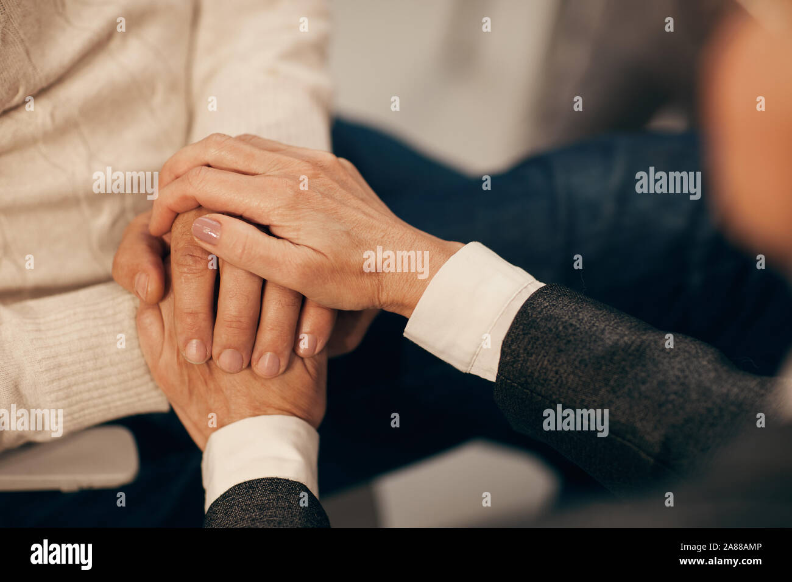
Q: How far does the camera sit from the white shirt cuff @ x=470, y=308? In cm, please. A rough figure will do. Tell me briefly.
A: In camera coordinates, the white shirt cuff @ x=470, y=308 has a depth of 45 centimetres.
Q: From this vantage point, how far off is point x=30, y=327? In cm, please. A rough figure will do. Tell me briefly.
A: Point x=30, y=327 lies at roughly 48 centimetres from the camera.
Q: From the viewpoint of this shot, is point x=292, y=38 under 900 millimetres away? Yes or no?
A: yes
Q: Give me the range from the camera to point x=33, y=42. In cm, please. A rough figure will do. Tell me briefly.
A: The estimated depth of point x=33, y=42 from the camera is 48 centimetres.
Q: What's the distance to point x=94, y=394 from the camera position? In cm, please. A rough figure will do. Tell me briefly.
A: Relative to the camera, point x=94, y=394 sits at a depth of 50 centimetres.
